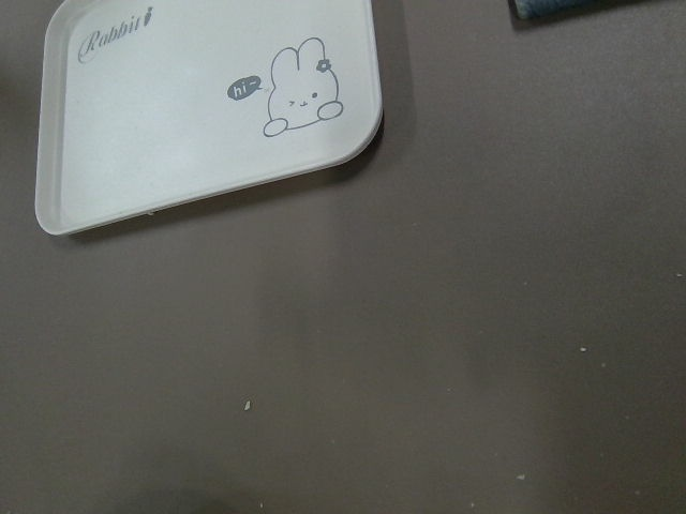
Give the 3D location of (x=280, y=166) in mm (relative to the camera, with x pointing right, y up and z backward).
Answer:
(-43, 59, -331)

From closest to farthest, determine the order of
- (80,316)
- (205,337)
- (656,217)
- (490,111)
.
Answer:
(656,217) → (490,111) → (205,337) → (80,316)

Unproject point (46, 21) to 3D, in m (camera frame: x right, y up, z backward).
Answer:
(-0.287, 0.226, -0.475)

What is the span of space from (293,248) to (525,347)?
0.495 feet

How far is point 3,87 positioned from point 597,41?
20.66 inches

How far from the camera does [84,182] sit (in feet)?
1.35

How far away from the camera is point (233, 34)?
1.211 ft

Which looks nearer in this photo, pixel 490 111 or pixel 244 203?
pixel 490 111

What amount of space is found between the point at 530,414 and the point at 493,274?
73 millimetres

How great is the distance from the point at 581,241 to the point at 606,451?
10.0 cm

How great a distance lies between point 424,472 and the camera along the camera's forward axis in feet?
0.86

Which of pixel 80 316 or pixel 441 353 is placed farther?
pixel 80 316

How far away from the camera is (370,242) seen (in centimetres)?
29.7

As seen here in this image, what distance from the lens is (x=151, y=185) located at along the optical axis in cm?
37.8

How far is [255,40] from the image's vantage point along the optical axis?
1.179 feet

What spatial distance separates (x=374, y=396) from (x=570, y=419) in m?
0.10

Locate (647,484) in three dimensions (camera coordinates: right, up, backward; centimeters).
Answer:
(13.7, -10.3, -22.2)

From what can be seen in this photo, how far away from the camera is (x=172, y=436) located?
33.4 centimetres

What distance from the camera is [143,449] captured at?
13.50 inches

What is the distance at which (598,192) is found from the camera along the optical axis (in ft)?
0.82

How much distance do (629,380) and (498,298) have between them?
0.07 m

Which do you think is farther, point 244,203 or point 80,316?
point 80,316

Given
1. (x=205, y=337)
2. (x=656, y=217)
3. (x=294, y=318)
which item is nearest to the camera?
(x=656, y=217)
